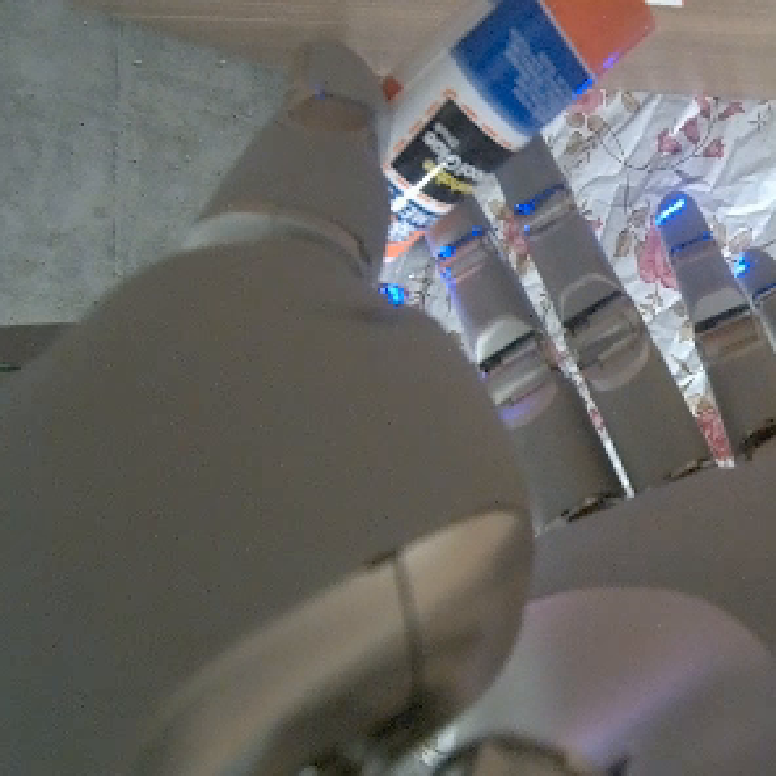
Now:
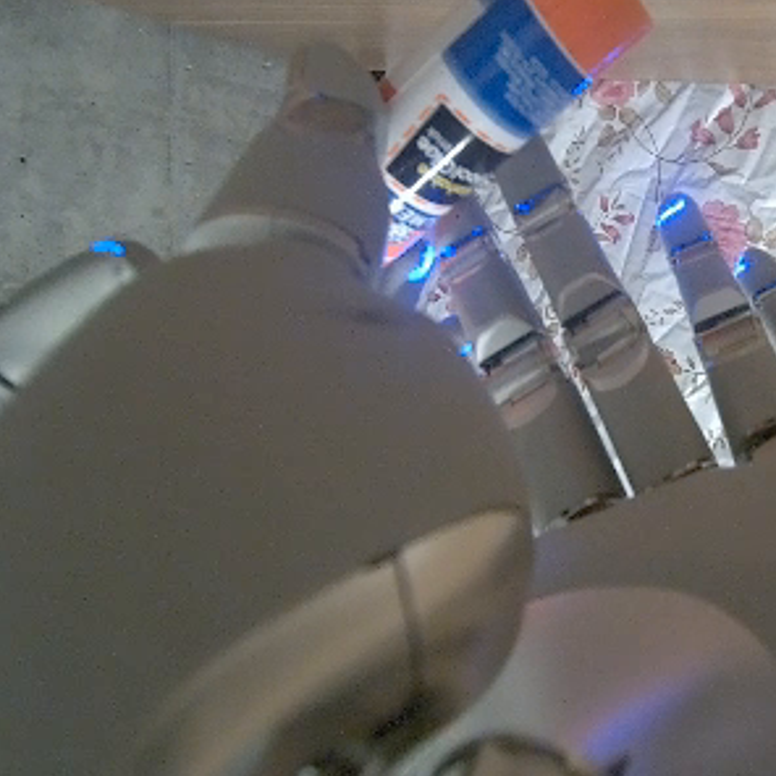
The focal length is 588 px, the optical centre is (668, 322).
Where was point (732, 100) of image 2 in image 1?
[698, 111]
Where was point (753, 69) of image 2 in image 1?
[719, 82]
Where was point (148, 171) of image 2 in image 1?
[90, 168]
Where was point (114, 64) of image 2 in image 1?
[55, 56]
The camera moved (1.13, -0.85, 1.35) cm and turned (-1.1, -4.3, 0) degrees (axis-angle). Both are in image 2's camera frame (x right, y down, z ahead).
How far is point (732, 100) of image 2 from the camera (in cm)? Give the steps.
In image 1: (698, 111)
Lens distortion: small, but non-square pixels can throw off triangulation
Estimated depth ≈ 55.8 cm
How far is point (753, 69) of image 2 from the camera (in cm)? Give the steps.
In image 1: (719, 82)
Lens distortion: small, but non-square pixels can throw off triangulation
Estimated depth ≈ 48.4 cm
